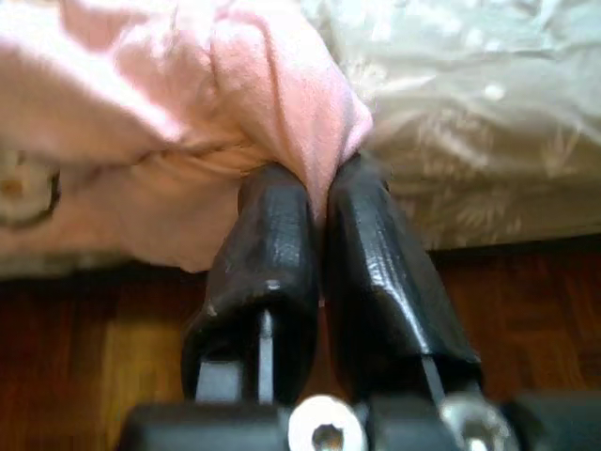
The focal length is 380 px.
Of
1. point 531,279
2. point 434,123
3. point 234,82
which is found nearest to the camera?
point 234,82

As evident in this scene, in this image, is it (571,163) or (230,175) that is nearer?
(230,175)

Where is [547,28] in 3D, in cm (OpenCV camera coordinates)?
(31.2, -23.9, 45.9)

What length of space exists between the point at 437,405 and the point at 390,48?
1.535ft

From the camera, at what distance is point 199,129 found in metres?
0.095

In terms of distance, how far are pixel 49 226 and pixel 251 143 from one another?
357mm

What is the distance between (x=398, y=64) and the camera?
0.444 m

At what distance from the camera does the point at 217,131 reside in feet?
0.300

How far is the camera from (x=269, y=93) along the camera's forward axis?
77 mm

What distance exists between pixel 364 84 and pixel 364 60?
0.116 feet

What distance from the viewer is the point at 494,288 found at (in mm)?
825

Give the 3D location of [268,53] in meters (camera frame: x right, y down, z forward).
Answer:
(-0.006, -0.035, 0.079)

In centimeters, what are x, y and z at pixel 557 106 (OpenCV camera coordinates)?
(30.7, -13.5, 43.3)

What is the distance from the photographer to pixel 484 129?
0.429 meters

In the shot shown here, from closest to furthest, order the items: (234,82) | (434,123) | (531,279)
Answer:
(234,82) → (434,123) → (531,279)

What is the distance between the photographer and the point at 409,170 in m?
0.418

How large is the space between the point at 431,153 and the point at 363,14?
0.202 metres

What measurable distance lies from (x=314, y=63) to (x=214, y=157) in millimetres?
34

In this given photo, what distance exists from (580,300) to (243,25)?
1019 millimetres

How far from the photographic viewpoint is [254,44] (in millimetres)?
80

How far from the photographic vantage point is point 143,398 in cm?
70.3

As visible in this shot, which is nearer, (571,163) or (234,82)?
(234,82)

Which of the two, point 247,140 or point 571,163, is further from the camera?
point 571,163
